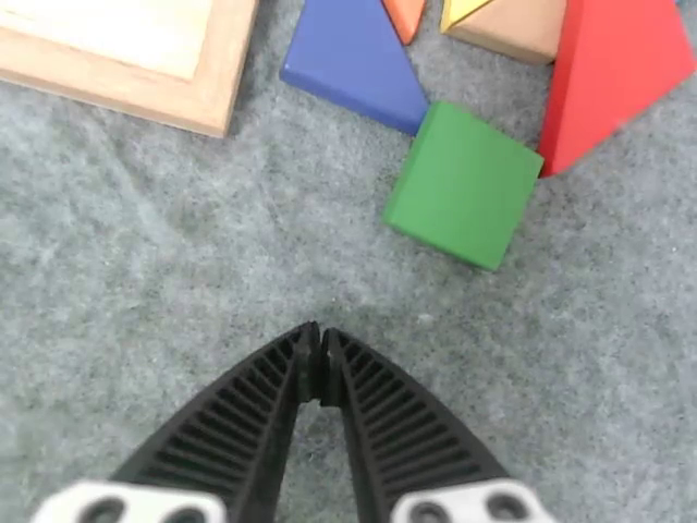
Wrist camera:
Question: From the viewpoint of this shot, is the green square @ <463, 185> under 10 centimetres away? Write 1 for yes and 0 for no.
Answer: 0

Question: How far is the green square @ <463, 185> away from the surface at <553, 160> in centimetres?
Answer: 3.0 centimetres.

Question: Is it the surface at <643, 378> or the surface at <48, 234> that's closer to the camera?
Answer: The surface at <48, 234>.

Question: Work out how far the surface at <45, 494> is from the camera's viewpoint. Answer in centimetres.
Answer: 12.1 centimetres.

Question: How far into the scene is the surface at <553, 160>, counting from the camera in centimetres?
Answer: 13.8 centimetres.

